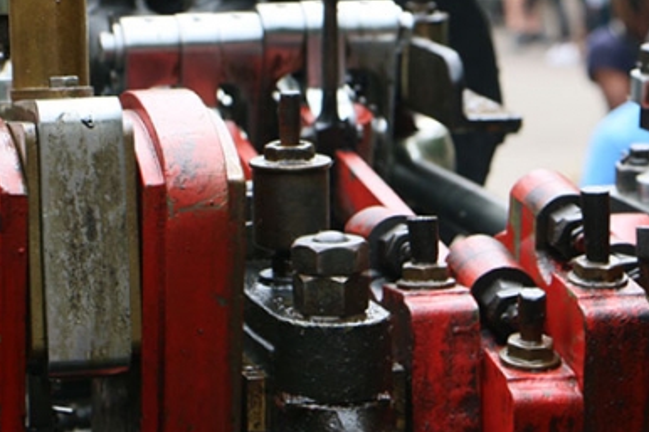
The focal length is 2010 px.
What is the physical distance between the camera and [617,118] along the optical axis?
514 cm

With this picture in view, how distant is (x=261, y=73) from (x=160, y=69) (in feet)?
0.47

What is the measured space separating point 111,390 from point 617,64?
13.6ft

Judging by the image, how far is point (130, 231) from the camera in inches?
79.5

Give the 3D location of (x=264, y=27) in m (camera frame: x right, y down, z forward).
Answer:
(-0.08, -0.25, 2.70)

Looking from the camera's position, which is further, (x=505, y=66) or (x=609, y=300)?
(x=505, y=66)

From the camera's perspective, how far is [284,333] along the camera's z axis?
2054 millimetres

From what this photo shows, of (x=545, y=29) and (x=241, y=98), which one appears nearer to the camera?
(x=241, y=98)

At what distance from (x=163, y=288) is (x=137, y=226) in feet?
0.22

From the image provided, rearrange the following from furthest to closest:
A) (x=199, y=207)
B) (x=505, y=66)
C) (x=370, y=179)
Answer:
1. (x=505, y=66)
2. (x=370, y=179)
3. (x=199, y=207)

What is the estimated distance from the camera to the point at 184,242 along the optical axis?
79.1 inches

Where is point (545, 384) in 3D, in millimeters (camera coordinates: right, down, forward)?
(227, 172, 2078)

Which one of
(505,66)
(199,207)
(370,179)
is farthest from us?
(505,66)

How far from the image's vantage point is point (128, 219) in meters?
2.02

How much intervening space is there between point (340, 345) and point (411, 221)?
0.72ft

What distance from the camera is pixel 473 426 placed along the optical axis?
2.13 metres

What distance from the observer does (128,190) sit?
201cm

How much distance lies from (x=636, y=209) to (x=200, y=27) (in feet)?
2.16

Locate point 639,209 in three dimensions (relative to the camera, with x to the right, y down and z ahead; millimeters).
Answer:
(436, -10, 2795)

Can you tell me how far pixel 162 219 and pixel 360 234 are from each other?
1.31 ft

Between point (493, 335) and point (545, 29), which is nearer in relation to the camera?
point (493, 335)

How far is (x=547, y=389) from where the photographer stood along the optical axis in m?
2.07

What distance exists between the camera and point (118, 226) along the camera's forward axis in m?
2.01
